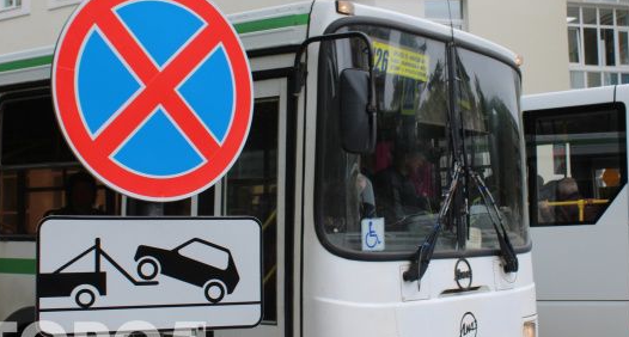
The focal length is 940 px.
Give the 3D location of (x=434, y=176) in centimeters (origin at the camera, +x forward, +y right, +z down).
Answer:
(530, 68, 4)

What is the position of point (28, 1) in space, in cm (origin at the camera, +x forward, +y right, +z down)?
(2872, -862, -503)

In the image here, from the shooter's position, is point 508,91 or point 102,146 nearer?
point 102,146

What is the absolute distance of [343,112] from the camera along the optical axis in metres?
4.41

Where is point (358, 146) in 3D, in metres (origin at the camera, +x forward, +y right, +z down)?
(4.38, 0.20, -0.10)

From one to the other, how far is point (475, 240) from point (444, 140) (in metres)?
0.64

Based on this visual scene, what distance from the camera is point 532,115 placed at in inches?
341

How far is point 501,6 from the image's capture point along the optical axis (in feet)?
74.8

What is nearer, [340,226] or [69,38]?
[69,38]

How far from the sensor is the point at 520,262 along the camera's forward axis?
5.95 meters

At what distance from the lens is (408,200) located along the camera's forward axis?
5.15 m

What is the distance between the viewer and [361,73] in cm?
450

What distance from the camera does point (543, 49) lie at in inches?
913

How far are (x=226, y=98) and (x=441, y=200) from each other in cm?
231

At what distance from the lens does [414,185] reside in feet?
17.0

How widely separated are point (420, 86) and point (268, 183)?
1040mm

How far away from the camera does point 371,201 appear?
4972 mm

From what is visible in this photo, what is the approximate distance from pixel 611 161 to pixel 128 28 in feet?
19.4

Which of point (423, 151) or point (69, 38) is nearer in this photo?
point (69, 38)

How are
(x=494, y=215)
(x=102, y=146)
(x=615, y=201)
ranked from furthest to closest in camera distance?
(x=615, y=201) → (x=494, y=215) → (x=102, y=146)

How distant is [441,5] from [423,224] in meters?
17.6

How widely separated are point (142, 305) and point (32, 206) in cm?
356

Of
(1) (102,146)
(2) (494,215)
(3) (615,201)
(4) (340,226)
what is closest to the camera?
(1) (102,146)
